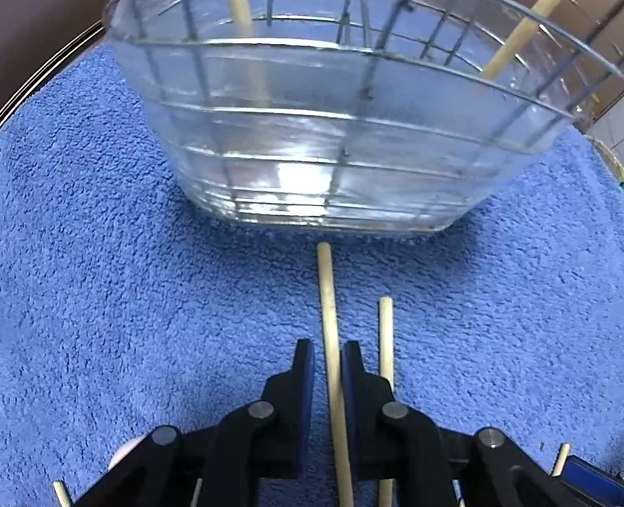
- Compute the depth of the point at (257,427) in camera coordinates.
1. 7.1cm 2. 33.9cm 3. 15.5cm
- 1
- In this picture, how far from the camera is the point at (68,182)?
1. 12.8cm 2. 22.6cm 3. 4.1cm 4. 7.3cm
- 1
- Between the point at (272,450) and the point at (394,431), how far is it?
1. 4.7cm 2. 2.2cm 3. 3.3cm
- 3
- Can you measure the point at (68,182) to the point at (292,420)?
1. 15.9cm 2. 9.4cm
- 1
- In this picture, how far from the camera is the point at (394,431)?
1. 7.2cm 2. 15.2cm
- 1
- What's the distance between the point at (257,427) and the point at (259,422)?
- 0.2cm.
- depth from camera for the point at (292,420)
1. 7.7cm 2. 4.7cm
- 1
